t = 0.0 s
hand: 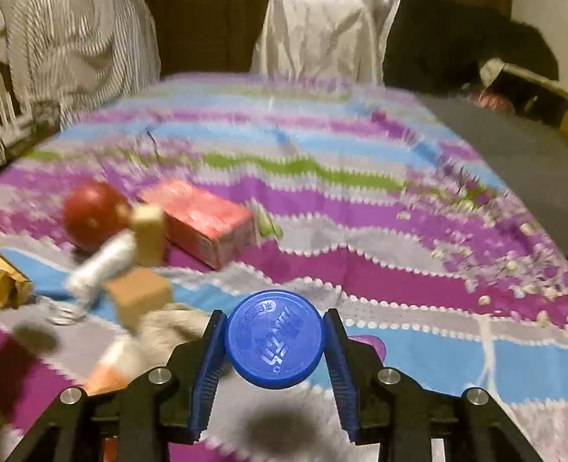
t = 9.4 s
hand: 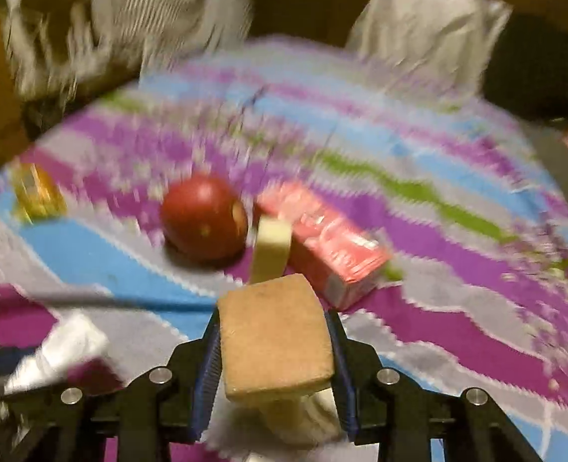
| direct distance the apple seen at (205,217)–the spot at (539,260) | 413 millimetres |
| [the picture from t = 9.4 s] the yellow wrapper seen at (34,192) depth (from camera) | 257 millimetres |
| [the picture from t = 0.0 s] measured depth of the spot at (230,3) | 1544 millimetres |
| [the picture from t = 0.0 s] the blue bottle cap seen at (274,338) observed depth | 104 millimetres |
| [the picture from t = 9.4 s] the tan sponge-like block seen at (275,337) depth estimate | 104 millimetres |
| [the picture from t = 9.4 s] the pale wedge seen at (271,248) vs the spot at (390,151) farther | the spot at (390,151) |
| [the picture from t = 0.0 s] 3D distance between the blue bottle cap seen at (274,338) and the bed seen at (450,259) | 243 millimetres |
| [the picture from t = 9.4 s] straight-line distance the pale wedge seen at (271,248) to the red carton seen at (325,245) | 47 millimetres |
